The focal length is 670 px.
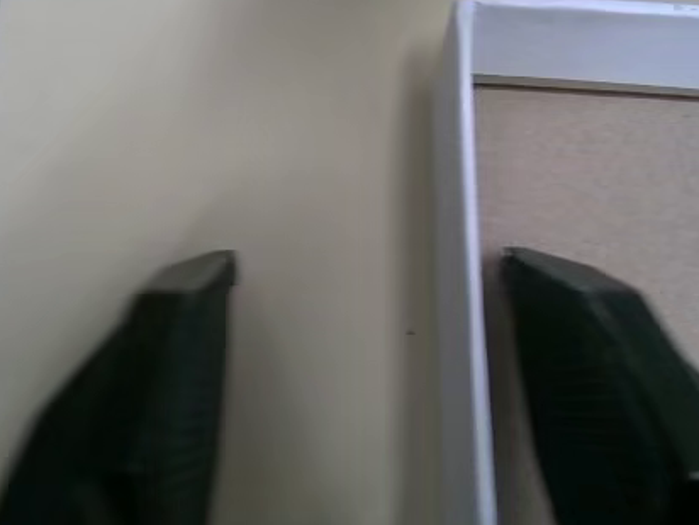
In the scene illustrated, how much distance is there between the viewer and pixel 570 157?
113 mm

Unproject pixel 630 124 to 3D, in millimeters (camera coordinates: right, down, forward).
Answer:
(48, -23, 116)

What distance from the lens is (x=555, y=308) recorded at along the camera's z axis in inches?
3.27

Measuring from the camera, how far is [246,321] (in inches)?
4.04

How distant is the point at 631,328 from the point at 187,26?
9.4 centimetres

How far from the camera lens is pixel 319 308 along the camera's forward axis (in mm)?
104

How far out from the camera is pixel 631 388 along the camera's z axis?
0.066 metres

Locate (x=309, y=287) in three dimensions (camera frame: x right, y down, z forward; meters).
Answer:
(-0.006, 0.004, 0.105)

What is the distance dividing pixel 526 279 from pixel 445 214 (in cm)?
1.6

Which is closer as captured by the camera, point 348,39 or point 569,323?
point 569,323

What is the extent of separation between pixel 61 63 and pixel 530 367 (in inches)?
3.74

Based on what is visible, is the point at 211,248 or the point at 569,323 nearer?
the point at 569,323

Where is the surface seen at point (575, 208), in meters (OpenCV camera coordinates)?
(0.037, -0.009, 0.110)

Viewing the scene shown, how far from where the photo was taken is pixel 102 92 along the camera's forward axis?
117mm

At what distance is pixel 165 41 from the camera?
0.121 m

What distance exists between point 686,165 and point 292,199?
0.066 m

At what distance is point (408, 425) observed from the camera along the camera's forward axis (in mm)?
98

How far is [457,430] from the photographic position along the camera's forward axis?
9.0 centimetres

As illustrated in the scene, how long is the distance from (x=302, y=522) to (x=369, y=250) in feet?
0.138

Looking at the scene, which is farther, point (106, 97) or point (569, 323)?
point (106, 97)

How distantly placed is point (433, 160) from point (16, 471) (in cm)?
7.7
